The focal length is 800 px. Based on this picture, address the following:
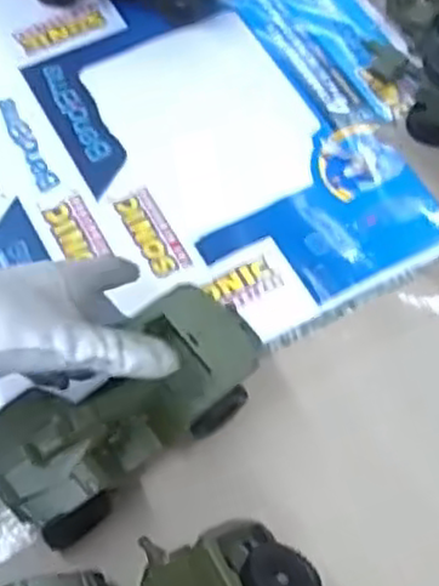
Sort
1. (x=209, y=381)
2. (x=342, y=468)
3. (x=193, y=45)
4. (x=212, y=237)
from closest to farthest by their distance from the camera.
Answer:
1. (x=209, y=381)
2. (x=342, y=468)
3. (x=212, y=237)
4. (x=193, y=45)

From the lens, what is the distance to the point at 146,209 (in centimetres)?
63.3

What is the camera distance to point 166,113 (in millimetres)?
662

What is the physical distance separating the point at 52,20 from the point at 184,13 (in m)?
0.117

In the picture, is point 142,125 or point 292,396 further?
point 142,125

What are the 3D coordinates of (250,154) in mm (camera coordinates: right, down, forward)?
(25, -111, 650)

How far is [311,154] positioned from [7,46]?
0.920 ft

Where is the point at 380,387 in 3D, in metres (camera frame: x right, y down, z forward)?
(0.114, 0.067, 0.568)

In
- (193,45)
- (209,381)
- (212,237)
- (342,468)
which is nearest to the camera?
(209,381)

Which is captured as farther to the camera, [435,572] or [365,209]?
[365,209]

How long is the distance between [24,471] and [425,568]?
0.859ft

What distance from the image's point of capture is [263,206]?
636 mm

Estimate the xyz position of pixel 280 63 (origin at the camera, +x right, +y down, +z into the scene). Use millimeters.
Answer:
(52, -195, 691)

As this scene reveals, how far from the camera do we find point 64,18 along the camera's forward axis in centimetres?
72.0

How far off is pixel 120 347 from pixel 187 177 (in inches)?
9.34

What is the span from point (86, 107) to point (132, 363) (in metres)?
0.310

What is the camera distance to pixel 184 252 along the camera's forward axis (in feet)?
2.019

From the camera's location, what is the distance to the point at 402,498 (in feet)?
1.773

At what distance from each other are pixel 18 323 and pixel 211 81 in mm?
334

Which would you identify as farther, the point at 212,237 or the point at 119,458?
the point at 212,237

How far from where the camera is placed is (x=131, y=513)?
1.767 feet

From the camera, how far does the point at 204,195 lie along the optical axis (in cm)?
63.8

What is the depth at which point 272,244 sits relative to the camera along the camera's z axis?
2.015ft
